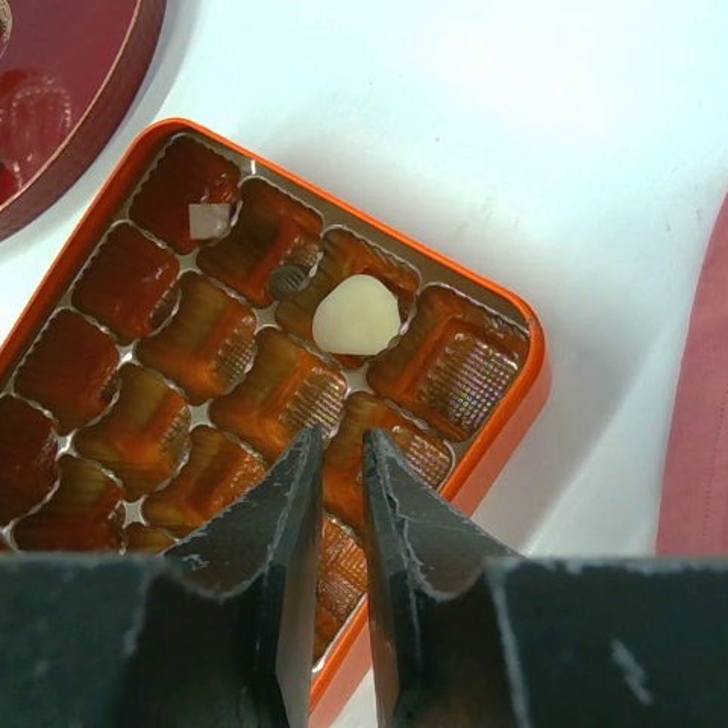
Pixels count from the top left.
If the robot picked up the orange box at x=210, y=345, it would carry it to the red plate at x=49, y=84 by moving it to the left in the frame.
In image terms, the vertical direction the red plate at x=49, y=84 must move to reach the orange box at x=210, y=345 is down.
